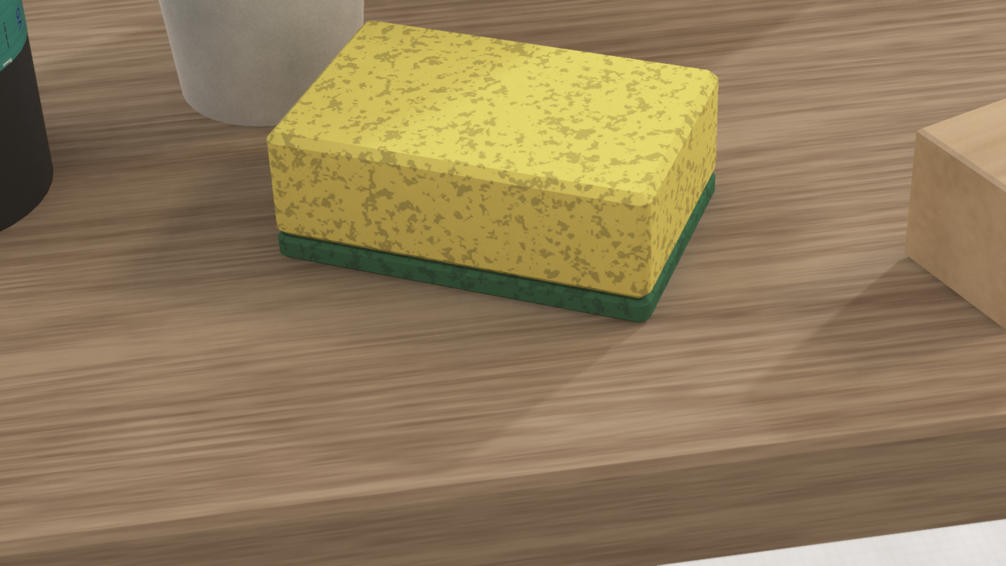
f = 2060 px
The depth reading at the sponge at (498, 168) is 18 inches.
